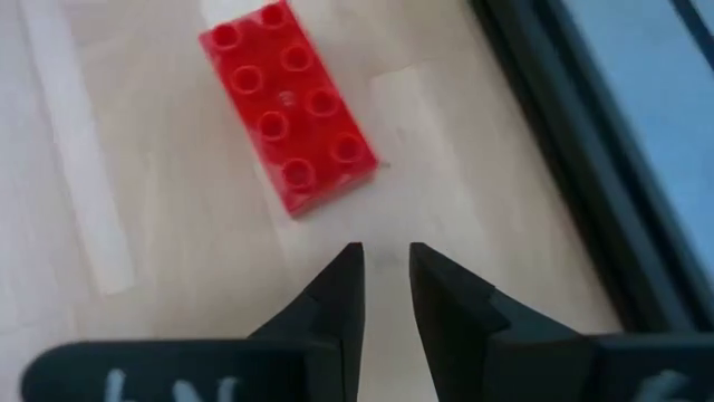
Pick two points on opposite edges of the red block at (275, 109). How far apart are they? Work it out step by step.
Physical size ≈ 3.0 cm
Edges: (246, 126), (331, 80)
Size in the image = sqrt((331 - 246)^2 + (126 - 80)^2) = 97 px
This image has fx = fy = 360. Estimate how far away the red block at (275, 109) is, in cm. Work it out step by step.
Distance = focal length * physical size / size in the image = 360 * 3.0 / 97 = 11.1 cm
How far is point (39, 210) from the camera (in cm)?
12.0
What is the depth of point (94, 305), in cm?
11.6
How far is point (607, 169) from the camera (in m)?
0.119
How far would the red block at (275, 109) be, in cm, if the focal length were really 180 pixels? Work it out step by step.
Distance = focal length * physical size / size in the image = 180 * 3.0 / 97 = 5.6 cm
